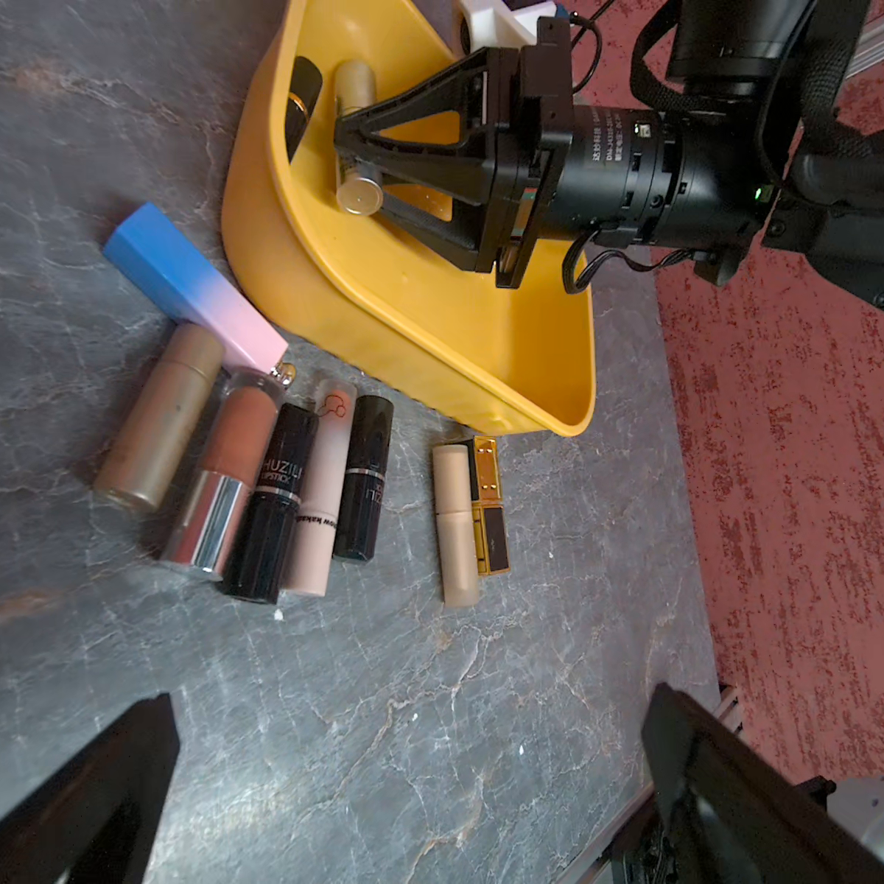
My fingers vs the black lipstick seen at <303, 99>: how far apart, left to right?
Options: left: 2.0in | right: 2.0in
left: 2.0in
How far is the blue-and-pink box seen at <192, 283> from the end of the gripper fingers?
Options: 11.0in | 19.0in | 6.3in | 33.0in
6.3in
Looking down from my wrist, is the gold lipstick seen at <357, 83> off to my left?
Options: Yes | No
Yes
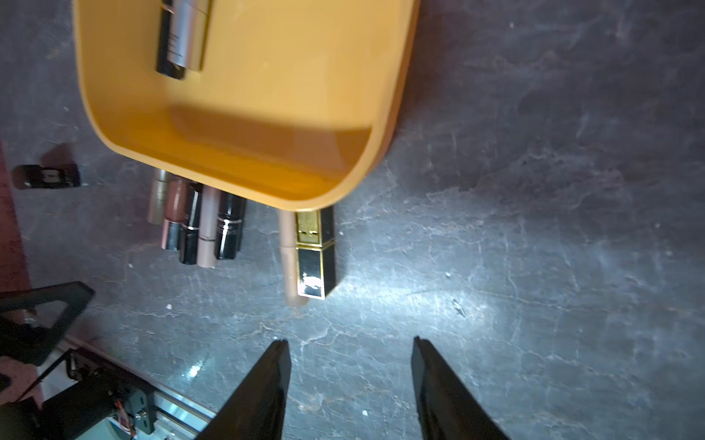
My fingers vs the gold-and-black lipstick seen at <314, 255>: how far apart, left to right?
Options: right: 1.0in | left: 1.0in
left: 1.0in
